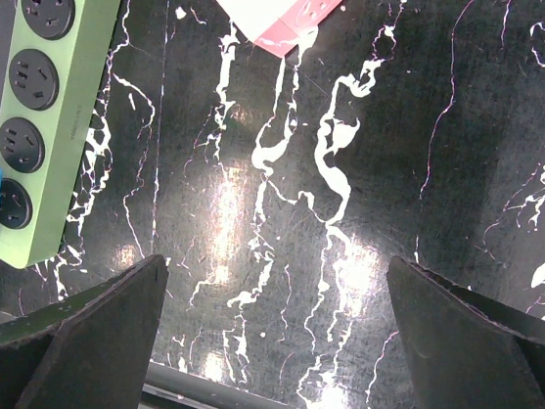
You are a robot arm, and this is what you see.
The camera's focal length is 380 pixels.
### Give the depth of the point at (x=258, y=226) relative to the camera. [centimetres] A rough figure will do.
25 centimetres

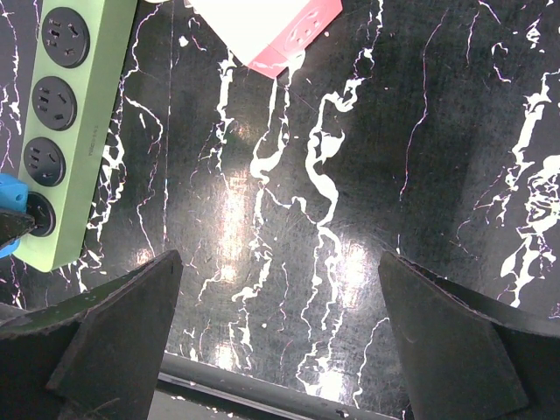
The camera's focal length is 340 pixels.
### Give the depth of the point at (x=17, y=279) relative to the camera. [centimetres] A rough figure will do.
33 centimetres

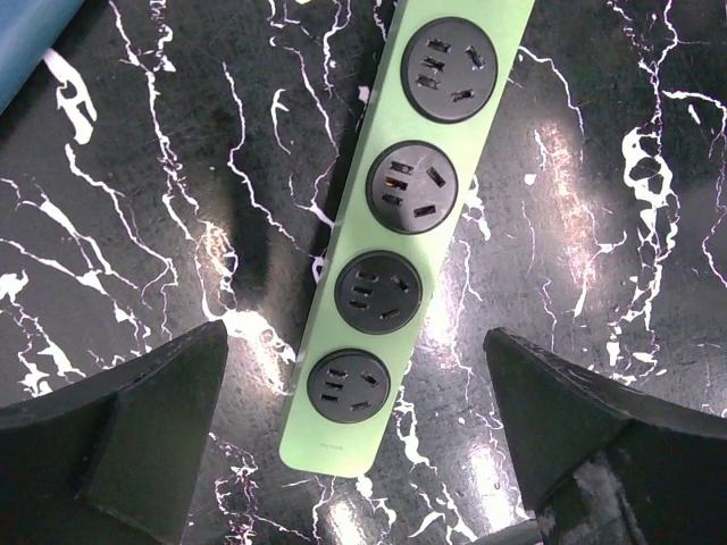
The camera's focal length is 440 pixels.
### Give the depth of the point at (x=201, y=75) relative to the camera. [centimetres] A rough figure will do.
19 centimetres

